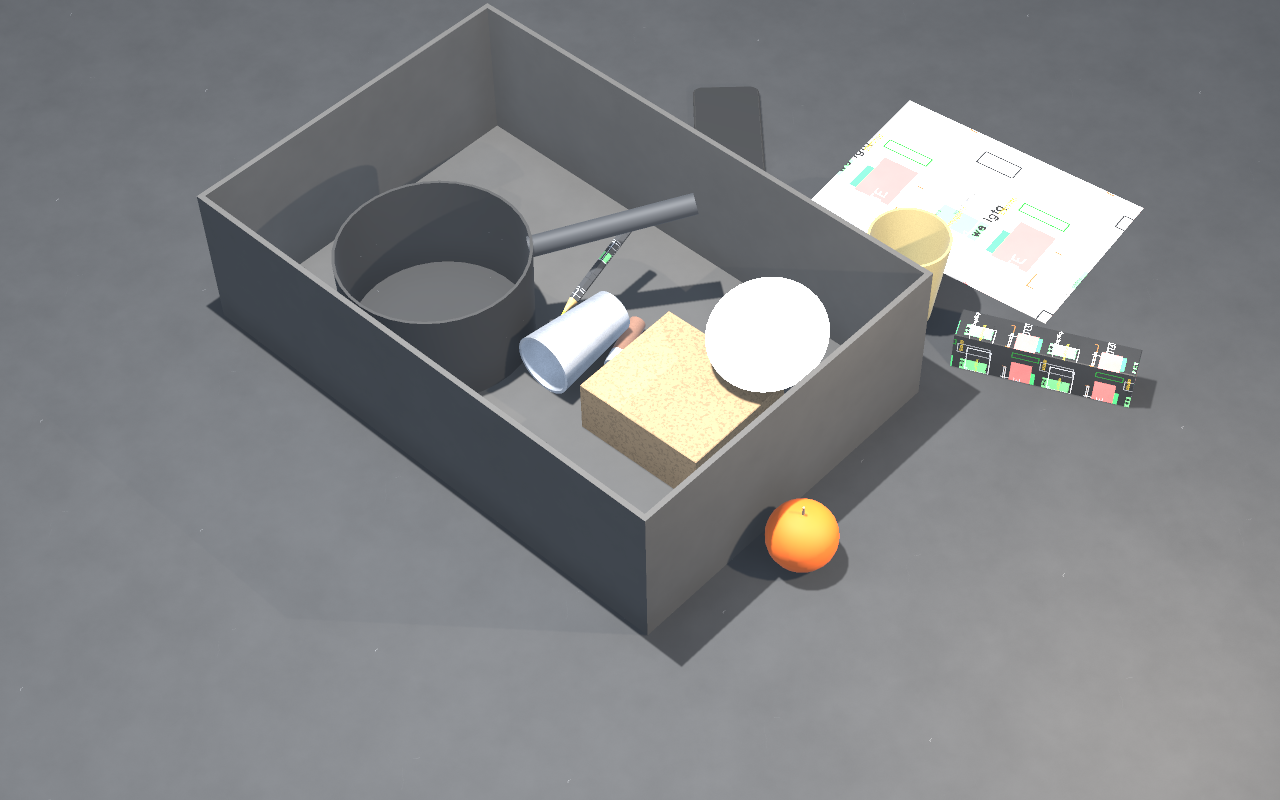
The point at (500, 465) and the bowl @ (767, 334) sit about 31 cm from each other.
The point at (434, 153) and the box @ (1045, 357) sit about 71 cm from each other.
Measured in 3D, the distance from the point at (938, 458) to the point at (1032, 246) is 32 cm.
The distance of the point at (650, 343) from the point at (929, 292) is about 28 cm.
